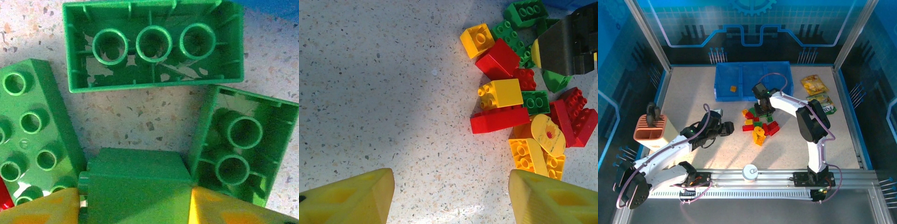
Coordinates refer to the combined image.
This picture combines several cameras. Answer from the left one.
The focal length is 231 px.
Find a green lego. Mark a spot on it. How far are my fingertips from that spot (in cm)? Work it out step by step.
Where the fingertips would meet: at (132, 199), depth: about 9.3 cm
Green lego: at (137, 185), depth: about 8.4 cm
Ahead = object depth - fingertip depth = 8.4 - 9.3 = -0.9 cm
Right of the fingertips: about 0.2 cm
Down from the fingertips: about -0.9 cm
Straight-line distance = sqrt(ahead^2 + right^2 + down^2) = sqrt((-0.9)^2 + 0.2^2 + (-0.9)^2) = 1.3 cm
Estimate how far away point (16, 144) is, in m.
0.094
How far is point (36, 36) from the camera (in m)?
0.106
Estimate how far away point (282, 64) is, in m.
0.107
